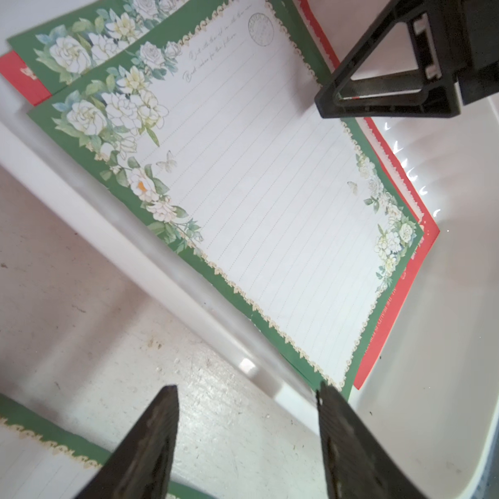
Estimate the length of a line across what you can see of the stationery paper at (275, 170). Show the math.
Actual size ≈ 25.3 cm
Opposite edges: (139, 39), (394, 283)
Size in pixels = √((394 - 139)² + (283 - 39)²) = 353 px
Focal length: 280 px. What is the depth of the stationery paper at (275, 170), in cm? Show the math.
Depth = focal length · actual size / size in pixels = 280 · 25.3 / 353 = 20.1 cm
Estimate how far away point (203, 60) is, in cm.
17.6
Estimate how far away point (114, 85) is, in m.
0.151
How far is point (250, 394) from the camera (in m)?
0.181
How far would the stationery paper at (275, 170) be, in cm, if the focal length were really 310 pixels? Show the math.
Depth = focal length · actual size / size in pixels = 310 · 25.3 / 353 = 22.2 cm
